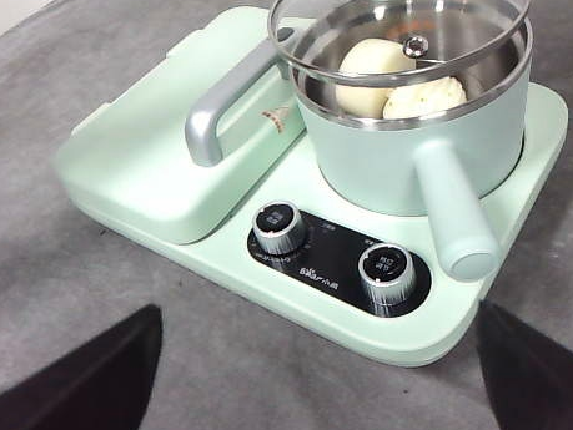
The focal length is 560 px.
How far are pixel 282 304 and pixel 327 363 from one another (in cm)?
5.6

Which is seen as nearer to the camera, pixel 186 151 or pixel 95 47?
pixel 186 151

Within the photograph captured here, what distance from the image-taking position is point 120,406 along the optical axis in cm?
10.5

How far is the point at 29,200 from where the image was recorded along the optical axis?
0.580 meters

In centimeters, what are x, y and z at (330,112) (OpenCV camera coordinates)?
(2.6, -6.2, 33.7)

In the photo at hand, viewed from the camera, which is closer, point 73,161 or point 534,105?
point 534,105

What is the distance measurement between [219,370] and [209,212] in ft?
0.363

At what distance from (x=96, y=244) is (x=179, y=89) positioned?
0.157m

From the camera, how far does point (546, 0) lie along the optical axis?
23.11 inches

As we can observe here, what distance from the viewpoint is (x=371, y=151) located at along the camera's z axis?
33.9cm

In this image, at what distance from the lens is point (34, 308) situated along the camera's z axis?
0.484 meters

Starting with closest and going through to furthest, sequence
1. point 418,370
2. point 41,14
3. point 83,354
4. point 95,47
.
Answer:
point 83,354 < point 418,370 < point 95,47 < point 41,14

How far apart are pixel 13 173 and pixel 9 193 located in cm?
3.1

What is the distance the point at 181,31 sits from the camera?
0.741 meters

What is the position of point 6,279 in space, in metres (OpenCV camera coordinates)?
(-0.244, 0.056, 0.514)

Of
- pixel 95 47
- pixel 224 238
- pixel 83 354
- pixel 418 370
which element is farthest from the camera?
pixel 95 47

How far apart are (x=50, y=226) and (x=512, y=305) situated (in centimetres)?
41.3

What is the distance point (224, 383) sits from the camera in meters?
0.395

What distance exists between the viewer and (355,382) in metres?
0.370

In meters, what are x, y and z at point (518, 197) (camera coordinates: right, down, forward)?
(0.153, -0.011, 0.364)

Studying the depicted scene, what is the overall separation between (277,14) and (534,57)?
0.298 metres

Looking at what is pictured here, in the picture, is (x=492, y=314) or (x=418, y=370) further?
(x=418, y=370)

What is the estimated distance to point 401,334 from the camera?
324mm
